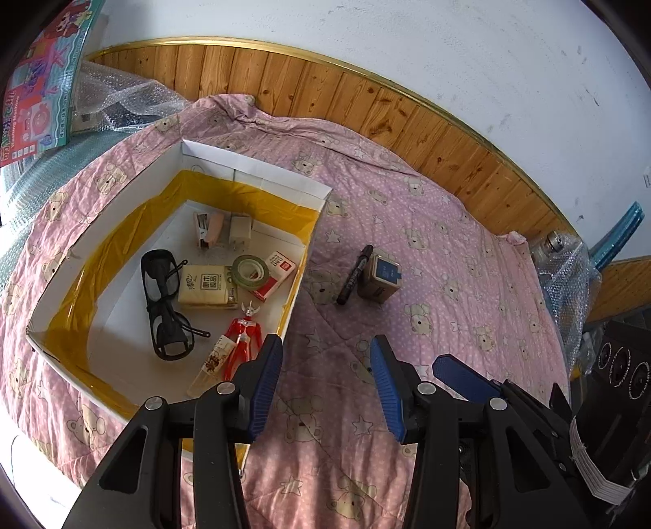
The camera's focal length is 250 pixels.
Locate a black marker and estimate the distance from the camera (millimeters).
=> (355, 275), 373 mm
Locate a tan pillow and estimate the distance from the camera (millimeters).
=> I can't spot any tan pillow.
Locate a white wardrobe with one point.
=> This image doesn't seem to have a white wardrobe in it.
